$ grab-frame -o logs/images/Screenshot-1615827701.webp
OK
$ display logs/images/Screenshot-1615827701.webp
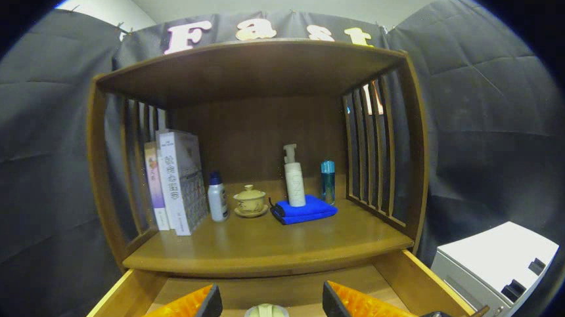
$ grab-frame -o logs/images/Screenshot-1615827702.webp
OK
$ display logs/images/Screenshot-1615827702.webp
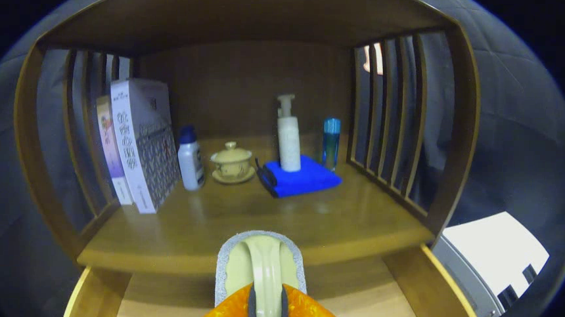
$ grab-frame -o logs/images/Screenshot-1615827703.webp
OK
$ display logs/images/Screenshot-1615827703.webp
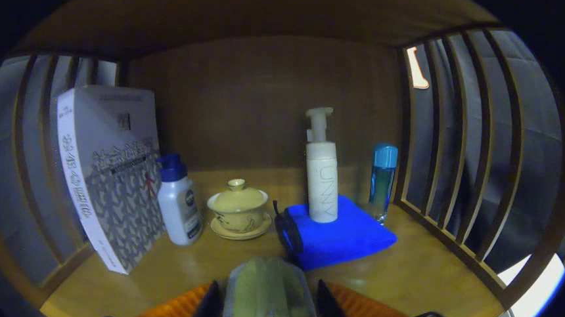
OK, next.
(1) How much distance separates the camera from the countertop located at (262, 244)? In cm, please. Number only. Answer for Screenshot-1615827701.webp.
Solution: 35.1
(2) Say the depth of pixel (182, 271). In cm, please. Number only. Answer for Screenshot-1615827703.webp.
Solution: 19.3
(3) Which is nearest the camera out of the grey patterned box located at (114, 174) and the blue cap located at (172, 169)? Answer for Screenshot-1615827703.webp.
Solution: grey patterned box
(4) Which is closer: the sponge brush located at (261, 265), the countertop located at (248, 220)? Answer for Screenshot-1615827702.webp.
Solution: sponge brush
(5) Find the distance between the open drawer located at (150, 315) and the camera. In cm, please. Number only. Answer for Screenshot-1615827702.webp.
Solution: 19.0
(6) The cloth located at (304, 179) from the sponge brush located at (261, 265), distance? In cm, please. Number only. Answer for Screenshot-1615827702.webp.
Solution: 26.1
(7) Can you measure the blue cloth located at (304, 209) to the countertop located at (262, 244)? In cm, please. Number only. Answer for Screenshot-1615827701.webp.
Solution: 16.0
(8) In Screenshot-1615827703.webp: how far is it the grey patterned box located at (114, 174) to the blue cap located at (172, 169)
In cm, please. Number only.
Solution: 7.4
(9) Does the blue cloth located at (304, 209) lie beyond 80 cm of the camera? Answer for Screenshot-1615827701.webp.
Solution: Nope.
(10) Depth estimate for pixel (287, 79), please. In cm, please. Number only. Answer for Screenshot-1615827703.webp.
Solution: 33.3
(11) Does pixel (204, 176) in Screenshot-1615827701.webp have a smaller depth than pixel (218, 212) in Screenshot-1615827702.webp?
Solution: Nope.
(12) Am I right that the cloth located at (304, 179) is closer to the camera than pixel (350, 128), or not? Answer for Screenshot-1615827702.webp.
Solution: Yep.
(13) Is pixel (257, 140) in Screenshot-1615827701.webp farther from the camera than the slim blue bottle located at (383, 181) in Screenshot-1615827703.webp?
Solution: Yep.
